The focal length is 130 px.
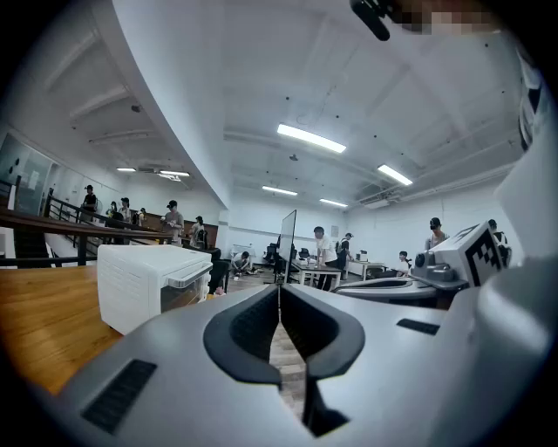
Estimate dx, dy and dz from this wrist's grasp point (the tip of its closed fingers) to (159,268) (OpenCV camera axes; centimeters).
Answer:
(-28.5, 5.9, 13.2)

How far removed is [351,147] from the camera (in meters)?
2.87

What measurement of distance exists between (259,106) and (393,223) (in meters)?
5.58

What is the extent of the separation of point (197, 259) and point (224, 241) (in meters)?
4.77

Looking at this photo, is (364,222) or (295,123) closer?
(295,123)

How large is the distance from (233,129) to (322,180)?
3.31 metres

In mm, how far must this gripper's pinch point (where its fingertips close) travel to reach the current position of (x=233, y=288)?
3008

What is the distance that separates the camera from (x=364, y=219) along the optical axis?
533.0 centimetres

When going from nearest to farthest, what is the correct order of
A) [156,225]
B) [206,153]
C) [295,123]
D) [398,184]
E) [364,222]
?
[206,153]
[295,123]
[398,184]
[156,225]
[364,222]

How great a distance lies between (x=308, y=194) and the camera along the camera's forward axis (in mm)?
5412

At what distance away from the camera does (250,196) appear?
17.583ft

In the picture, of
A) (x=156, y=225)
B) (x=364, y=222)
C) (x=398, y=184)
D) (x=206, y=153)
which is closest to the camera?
(x=206, y=153)

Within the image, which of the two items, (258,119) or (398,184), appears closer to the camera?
(258,119)

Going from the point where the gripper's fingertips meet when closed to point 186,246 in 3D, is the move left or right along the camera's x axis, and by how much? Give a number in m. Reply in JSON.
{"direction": "left", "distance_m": 0.764}

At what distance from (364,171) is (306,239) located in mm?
3421

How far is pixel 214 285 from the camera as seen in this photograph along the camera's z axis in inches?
46.40

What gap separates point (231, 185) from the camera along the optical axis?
4.83m

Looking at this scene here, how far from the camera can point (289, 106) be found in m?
2.05

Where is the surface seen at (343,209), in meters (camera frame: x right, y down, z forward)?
(3.322, -0.561, 6.191)

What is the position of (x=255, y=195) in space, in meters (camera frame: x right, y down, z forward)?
(-0.879, -1.091, 5.411)

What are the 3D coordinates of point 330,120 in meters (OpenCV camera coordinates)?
(1.105, -2.105, 2.237)

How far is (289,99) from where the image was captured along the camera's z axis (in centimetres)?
190.4

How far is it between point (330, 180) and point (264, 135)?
2.80m

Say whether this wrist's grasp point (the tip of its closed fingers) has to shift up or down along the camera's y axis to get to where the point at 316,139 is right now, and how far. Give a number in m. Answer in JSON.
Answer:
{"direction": "up", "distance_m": 1.409}

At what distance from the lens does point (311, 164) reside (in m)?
3.71

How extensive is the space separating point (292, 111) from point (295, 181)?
275.7cm

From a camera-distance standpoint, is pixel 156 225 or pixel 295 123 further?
pixel 156 225
